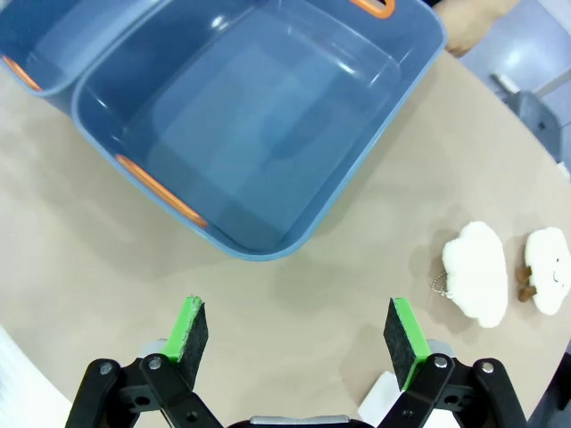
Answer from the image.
- What's the distance to the spot at pixel (437, 334) from the camera position?
- approximately 28.6 cm
- What's farther from the viewpoint: the spot at pixel (35, 269) or the spot at pixel (122, 375)?
- the spot at pixel (35, 269)
- From this vantage point, how far off is the spot at pixel (395, 155)?
- approximately 30.8 cm
- Along the viewing direction, how far away is the spot at pixel (400, 322)?
- approximately 11.7 cm
